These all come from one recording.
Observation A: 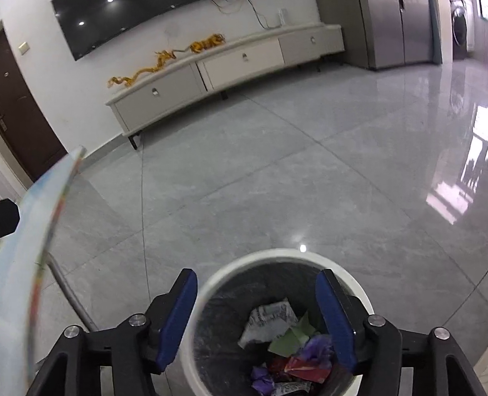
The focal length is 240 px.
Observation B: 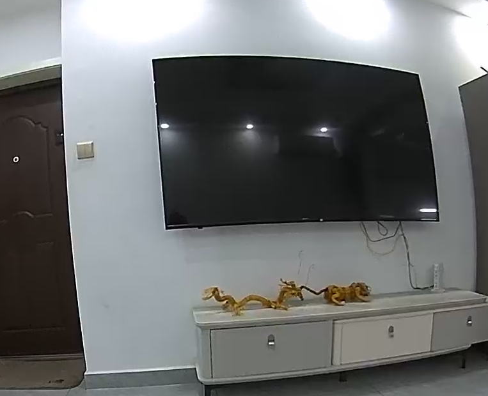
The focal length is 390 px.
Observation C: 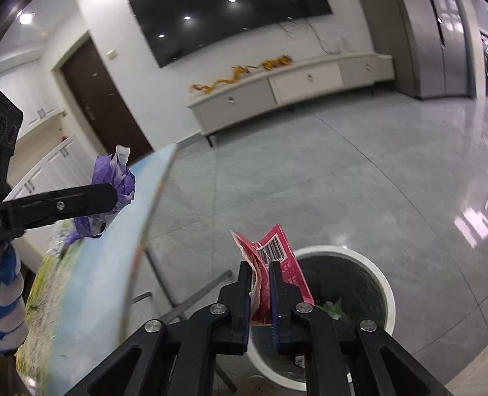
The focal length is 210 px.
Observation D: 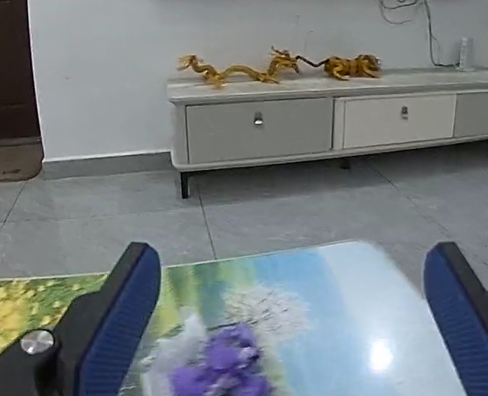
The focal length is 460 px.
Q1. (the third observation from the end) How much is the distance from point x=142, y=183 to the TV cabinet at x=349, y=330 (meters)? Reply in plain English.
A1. The estimated distance from the TV cabinet at x=349, y=330 to point x=142, y=183 is 1.24 metres.

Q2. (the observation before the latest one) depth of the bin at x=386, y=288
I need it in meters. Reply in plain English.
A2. From the lens, the bin at x=386, y=288 is about 0.24 metres away.

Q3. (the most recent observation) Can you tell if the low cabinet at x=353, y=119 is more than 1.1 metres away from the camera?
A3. yes

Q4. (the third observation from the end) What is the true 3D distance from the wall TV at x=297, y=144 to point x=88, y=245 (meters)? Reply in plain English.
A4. The distance separating the wall TV at x=297, y=144 and point x=88, y=245 is roughly 1.19 metres.

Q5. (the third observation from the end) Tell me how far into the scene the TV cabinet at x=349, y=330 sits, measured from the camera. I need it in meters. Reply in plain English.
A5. The distance between the lens and the TV cabinet at x=349, y=330 is 1.76 metres.

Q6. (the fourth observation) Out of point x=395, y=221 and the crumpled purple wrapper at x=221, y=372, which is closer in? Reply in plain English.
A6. Between point x=395, y=221 and the crumpled purple wrapper at x=221, y=372, the one more in the foreground is the crumpled purple wrapper at x=221, y=372.

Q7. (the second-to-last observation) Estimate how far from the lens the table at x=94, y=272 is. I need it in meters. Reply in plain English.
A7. The range from the camera to the table at x=94, y=272 is 0.22 metres.

